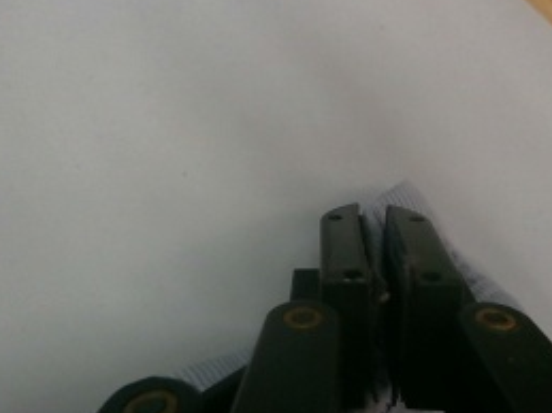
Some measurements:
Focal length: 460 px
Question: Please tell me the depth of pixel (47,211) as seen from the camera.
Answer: 113 millimetres

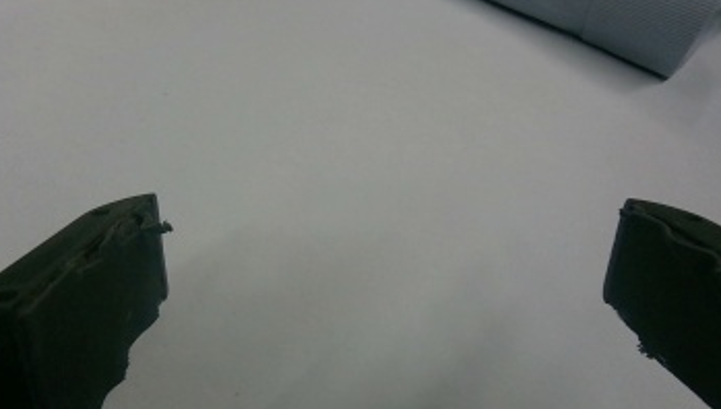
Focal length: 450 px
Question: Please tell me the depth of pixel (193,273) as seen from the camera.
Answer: 152 millimetres

